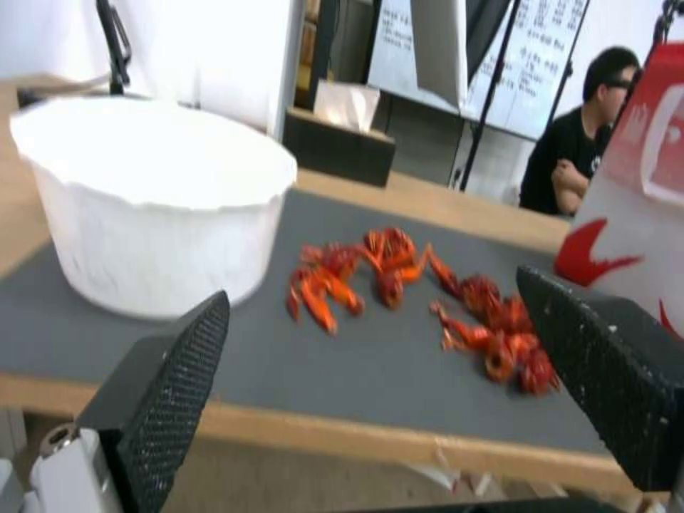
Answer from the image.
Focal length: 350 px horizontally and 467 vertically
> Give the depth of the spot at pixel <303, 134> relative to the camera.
0.714 m
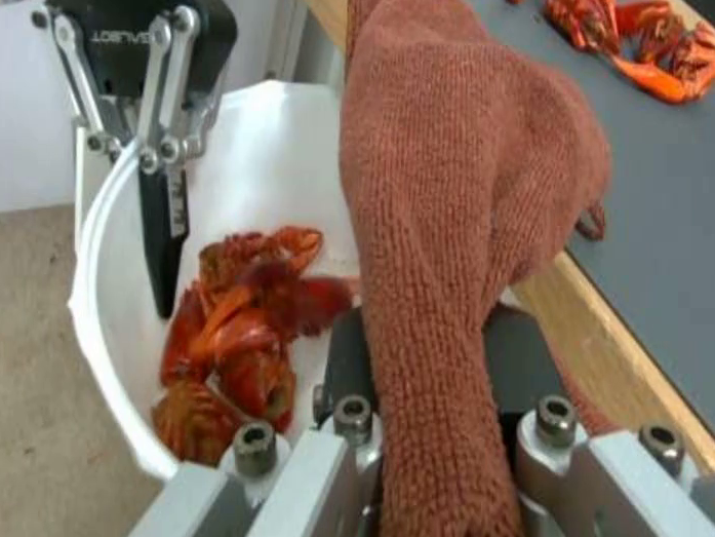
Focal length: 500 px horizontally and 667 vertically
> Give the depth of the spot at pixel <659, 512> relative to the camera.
0.063 m
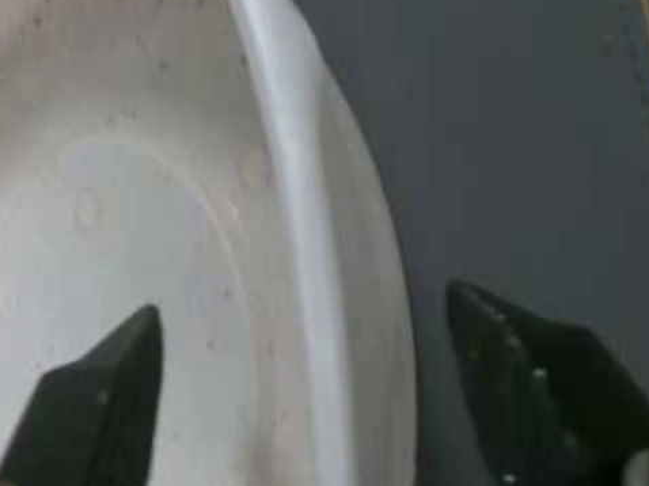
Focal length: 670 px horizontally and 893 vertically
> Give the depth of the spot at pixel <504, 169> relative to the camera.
0.164 m
